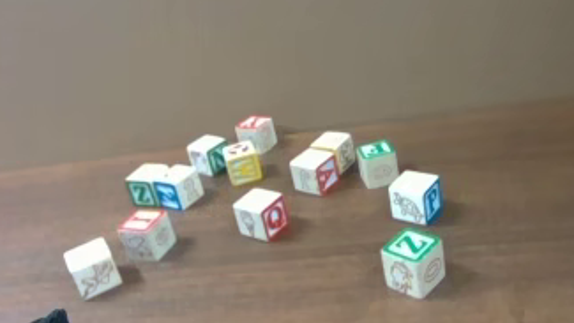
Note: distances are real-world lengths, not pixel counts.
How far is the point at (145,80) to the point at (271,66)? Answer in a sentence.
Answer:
The segment joining the point at (145,80) and the point at (271,66) has a length of 143 mm.
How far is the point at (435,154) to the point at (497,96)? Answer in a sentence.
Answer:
The segment joining the point at (435,154) and the point at (497,96) has a length of 121 mm.
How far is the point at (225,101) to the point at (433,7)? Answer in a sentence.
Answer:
The segment joining the point at (225,101) and the point at (433,7) has a length of 250 mm.
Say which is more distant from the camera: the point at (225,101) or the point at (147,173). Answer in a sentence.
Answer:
Between the point at (225,101) and the point at (147,173), the greater distance from the camera belongs to the point at (225,101).
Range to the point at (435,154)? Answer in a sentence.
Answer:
The point at (435,154) is at a depth of 541 mm.
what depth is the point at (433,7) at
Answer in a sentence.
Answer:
Looking through the camera, the point at (433,7) is about 564 mm away.
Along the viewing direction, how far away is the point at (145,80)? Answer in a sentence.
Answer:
The photo places the point at (145,80) at a depth of 654 mm.
